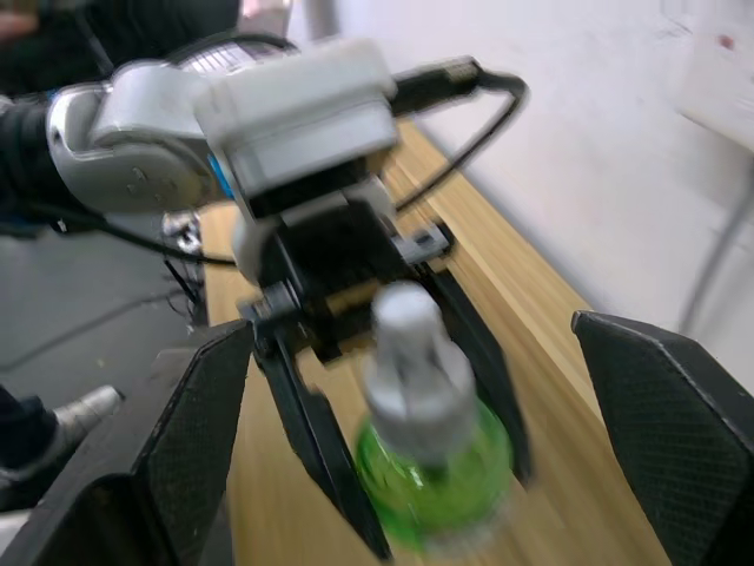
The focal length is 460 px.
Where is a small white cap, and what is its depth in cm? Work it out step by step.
Position in the image: (420, 394)
Endpoints: (365, 373), (471, 373)
Size in pixels = 471 - 365 = 106 px
Physical size ≈ 2.5 cm
Depth = focal length × physical size / size in pixels = 460 × 2.5 / 106 = 10.8 cm
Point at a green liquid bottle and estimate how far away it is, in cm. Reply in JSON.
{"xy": [432, 448], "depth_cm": 10.9}
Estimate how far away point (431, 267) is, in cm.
16.1
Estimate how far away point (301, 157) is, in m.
0.106
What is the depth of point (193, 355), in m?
0.076
